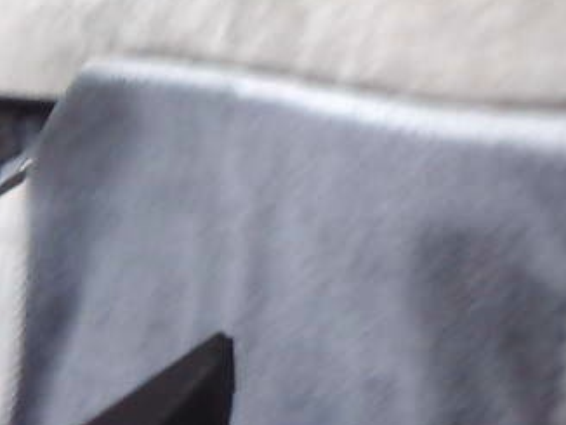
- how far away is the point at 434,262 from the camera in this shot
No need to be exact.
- roughly 6 in
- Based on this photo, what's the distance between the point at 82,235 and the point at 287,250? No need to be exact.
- roughly 4 in
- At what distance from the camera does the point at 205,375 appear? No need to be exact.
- roughly 4 in
